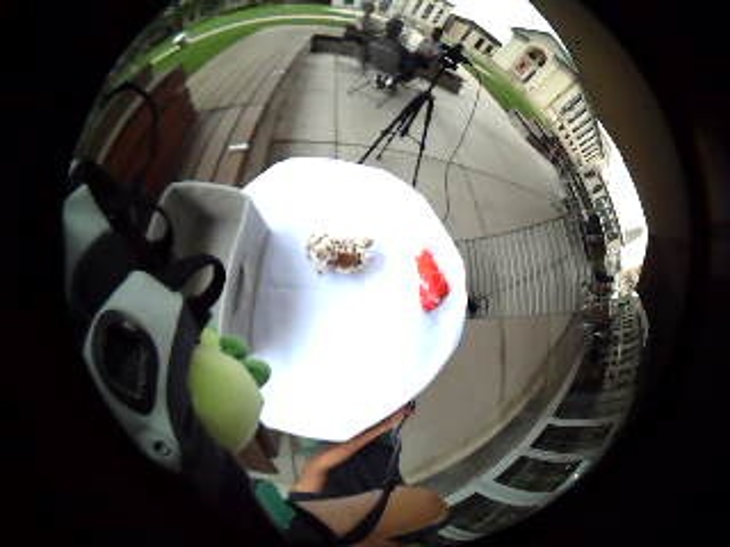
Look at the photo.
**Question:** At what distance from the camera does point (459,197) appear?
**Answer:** 151.5 cm.

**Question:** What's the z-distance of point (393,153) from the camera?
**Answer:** 146.6 cm.

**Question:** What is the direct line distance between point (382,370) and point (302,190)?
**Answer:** 53.0 cm.

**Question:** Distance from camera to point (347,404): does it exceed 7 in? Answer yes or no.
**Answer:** Yes.

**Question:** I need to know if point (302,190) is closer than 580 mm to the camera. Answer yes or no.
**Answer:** Yes.

